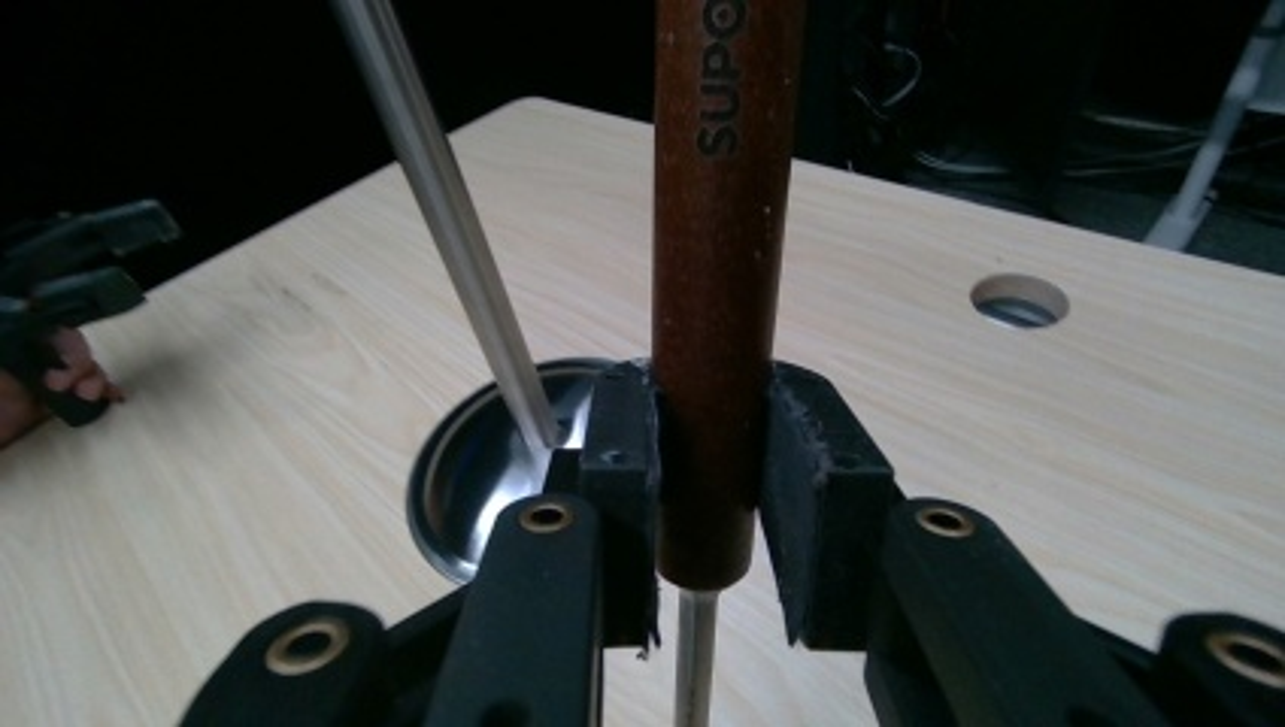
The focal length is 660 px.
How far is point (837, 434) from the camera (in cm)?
7.8
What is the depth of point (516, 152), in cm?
61.0
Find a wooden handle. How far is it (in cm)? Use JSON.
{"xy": [728, 37], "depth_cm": 7.3}
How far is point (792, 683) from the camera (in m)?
0.242
